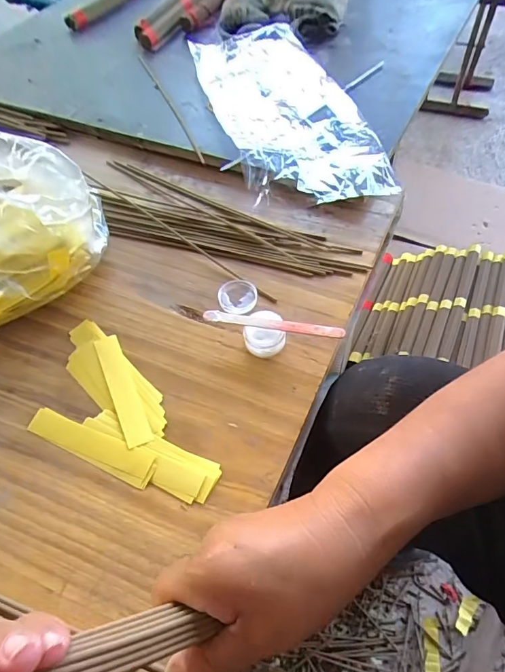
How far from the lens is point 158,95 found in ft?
2.103

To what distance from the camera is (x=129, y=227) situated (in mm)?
495

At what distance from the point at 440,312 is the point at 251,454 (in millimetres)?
574

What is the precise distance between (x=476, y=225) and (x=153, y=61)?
79.4cm

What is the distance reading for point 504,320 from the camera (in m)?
0.719

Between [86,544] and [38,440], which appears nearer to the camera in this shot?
[86,544]

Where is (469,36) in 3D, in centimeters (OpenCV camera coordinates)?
(60.1, -81.7, 122.2)

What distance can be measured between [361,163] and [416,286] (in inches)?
16.88

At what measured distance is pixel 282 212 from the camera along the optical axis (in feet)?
1.597

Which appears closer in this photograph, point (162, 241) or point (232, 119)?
point (162, 241)

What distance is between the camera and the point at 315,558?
7.47 inches

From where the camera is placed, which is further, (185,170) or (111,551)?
(185,170)

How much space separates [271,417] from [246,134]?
34.8 cm

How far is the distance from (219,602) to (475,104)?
160.1 cm

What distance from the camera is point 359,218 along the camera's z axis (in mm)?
482

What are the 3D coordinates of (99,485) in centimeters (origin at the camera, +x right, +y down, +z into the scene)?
(-11.6, 11.5, 32.3)

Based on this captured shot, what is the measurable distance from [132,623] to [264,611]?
5.7cm

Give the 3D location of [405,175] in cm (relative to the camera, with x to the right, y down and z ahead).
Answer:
(40.8, -42.2, 115.6)

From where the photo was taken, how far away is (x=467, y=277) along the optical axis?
800mm

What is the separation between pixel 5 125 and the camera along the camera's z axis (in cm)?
62.4

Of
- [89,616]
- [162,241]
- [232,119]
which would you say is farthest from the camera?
[232,119]

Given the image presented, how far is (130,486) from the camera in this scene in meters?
0.320

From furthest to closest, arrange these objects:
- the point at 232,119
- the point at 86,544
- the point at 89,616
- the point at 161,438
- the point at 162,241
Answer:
the point at 232,119
the point at 162,241
the point at 161,438
the point at 86,544
the point at 89,616
